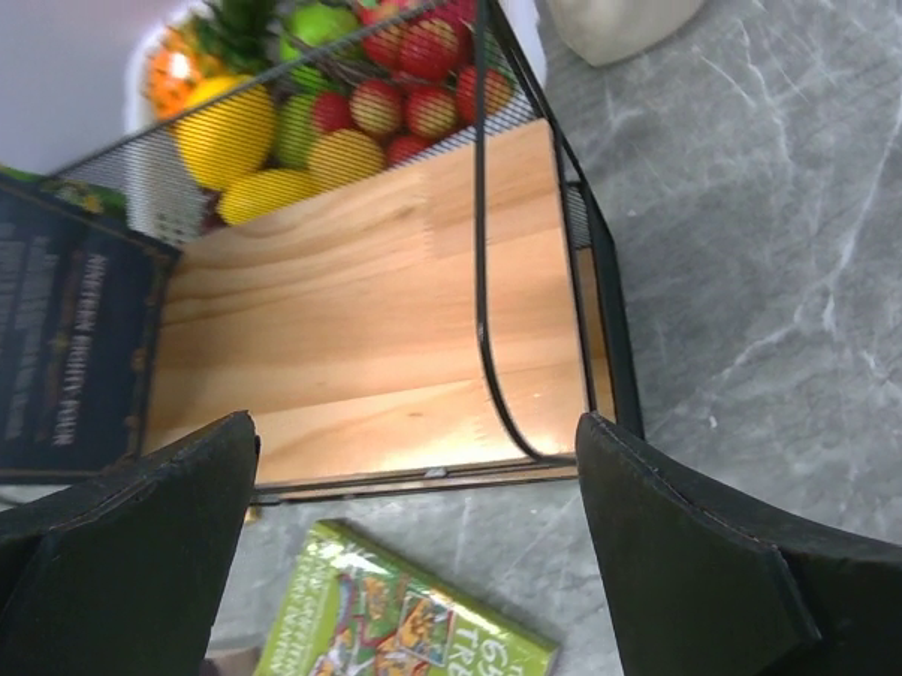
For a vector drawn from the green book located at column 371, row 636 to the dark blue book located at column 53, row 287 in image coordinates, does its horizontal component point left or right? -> left
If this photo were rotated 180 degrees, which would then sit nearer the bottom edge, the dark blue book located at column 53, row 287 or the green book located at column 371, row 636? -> the dark blue book
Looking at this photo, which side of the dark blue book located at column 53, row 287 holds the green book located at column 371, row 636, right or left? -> right
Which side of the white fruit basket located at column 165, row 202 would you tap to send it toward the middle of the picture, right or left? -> left
